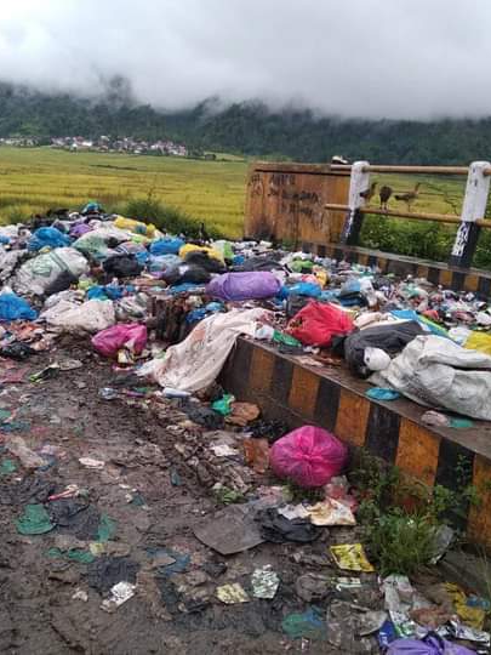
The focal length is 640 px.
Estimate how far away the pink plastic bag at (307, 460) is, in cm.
283.2
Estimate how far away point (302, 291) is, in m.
4.688
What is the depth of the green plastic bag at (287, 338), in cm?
378.0
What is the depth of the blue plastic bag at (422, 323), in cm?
400.8
